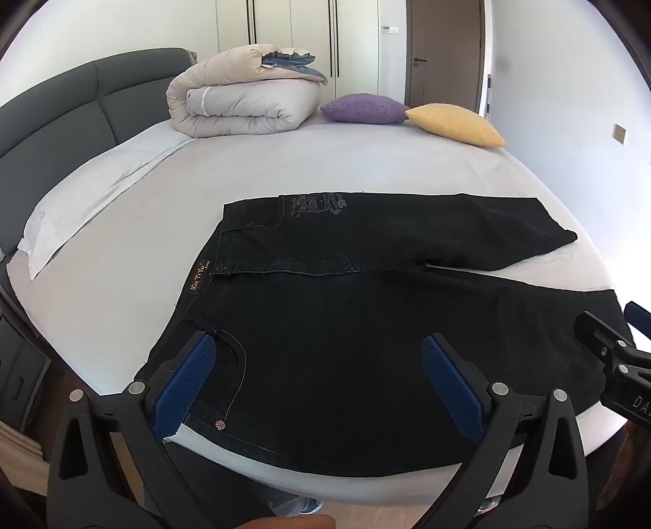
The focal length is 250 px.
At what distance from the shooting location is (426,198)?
43.9cm

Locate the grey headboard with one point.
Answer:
[73, 106]

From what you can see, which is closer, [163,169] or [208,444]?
[208,444]

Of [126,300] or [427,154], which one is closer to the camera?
[126,300]

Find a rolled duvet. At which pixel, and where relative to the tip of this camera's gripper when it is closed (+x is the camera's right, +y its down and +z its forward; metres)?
(243, 97), offset (-0.345, -0.815, 0.823)

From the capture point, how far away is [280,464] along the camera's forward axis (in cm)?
15.9

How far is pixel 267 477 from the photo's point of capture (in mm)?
161

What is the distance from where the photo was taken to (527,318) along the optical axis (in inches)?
9.29

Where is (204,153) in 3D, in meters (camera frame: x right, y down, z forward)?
(-0.461, -0.449, 0.877)

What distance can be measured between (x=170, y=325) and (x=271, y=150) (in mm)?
705

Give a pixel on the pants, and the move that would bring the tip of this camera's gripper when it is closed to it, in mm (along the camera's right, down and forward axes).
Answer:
(366, 325), offset (52, 31, 128)

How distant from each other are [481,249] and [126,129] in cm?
188.9

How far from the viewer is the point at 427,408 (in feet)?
0.611

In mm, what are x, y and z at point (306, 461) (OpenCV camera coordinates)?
(-9, 163, 161)

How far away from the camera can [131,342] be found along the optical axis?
0.269m

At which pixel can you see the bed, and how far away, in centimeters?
[203,171], 71.3 centimeters

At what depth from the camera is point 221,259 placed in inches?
13.59

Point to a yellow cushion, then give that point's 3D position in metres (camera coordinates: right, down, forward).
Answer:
[455,123], at (0.603, -0.614, 0.855)

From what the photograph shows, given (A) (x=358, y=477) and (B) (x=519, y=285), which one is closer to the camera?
(A) (x=358, y=477)

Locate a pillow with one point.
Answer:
(94,195)

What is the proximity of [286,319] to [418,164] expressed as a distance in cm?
61.8

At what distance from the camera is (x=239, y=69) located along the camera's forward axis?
2.801ft

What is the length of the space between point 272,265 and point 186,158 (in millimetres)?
848
